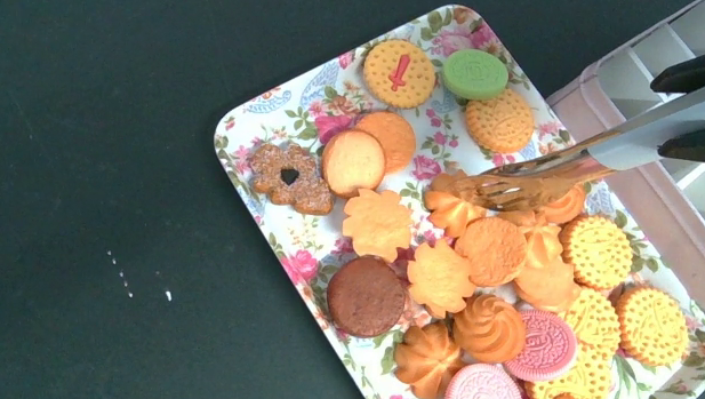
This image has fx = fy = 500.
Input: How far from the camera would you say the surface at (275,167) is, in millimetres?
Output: around 295 mm
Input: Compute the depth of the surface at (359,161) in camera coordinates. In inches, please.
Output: around 11.9 in
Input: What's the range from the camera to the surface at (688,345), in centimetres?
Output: around 33.7 cm
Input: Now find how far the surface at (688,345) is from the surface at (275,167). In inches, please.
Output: around 11.4 in
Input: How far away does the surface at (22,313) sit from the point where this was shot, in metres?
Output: around 0.252 m
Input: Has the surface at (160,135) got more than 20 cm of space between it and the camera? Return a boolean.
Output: true
